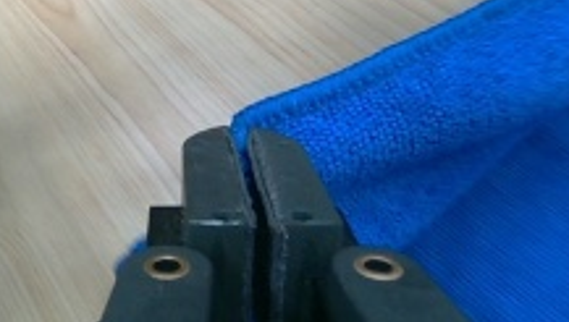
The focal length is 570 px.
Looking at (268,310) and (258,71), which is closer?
(268,310)

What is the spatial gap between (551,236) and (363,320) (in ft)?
0.48

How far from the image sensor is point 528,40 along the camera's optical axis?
17.5 cm

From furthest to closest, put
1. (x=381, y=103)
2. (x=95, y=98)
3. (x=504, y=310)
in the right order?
1. (x=95, y=98)
2. (x=504, y=310)
3. (x=381, y=103)

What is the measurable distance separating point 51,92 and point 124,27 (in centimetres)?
4.9

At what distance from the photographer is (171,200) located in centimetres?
20.2

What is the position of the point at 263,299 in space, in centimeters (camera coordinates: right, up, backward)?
(-0.3, -2.0, -8.3)

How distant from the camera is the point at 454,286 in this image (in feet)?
0.59

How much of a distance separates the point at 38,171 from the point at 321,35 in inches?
5.26

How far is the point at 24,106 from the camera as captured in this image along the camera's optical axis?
23.0cm

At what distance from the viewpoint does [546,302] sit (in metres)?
0.18

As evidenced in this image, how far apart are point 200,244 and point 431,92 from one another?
3.88 inches

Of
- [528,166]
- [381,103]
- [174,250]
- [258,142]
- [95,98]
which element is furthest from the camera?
[95,98]

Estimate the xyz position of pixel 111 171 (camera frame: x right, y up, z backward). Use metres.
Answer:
(-0.066, -0.004, -0.210)

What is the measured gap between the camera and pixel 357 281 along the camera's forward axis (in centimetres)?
7.0

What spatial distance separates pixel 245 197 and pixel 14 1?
9.69 inches

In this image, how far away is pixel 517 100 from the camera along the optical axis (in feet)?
0.57

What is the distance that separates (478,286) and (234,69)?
0.12 meters

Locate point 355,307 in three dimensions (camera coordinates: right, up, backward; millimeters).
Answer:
(7, -16, -65)

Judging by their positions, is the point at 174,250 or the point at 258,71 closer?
the point at 174,250

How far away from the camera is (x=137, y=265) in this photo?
6.9 cm

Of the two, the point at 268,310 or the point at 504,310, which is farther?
the point at 504,310

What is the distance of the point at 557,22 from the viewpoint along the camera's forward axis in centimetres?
18.0
